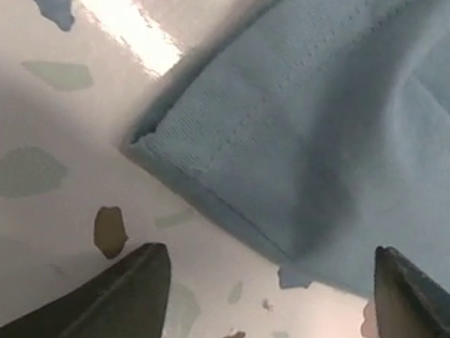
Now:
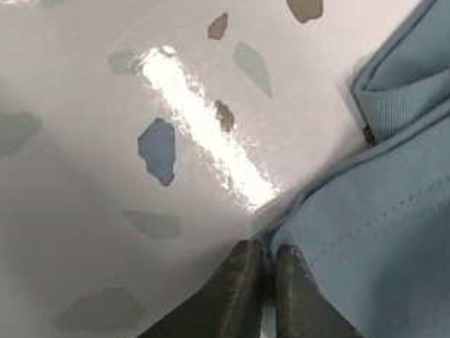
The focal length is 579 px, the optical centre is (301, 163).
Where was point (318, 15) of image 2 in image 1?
out of view
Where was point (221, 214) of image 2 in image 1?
[135, 59]
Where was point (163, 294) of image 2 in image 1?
[84, 150]
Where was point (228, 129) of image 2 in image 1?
out of view
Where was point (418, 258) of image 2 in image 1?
[350, 88]
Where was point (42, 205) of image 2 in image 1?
out of view
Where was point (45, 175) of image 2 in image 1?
out of view
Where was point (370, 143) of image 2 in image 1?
out of view
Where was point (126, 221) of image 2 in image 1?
[28, 73]
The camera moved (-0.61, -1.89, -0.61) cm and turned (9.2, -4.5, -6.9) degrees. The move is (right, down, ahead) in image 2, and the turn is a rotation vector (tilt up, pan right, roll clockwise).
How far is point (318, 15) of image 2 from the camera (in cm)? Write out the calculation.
Same point in image 1: out of view, so can't triangulate
Depth by eye ≈ 14.8 cm
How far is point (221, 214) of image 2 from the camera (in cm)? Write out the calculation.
Same point in image 1: (135, 59)
Lens distortion: small
Corrected for the turn = (135, 59) rotated by (-9.2, 4.5, 6.9) degrees = (193, 138)
Disparity in y = 138 - 214 = -76 px
Pixels from centre = 138 - 163 = -25 px
Depth = (focal length * move down - pixels from centre * move ahead) / disparity = (579 * (-1.89) - (-25) * (-0.61)) / (-76) = (-1094.31 - 15.25) / (-76) = -1109.56 / (-76) = 14.6 cm
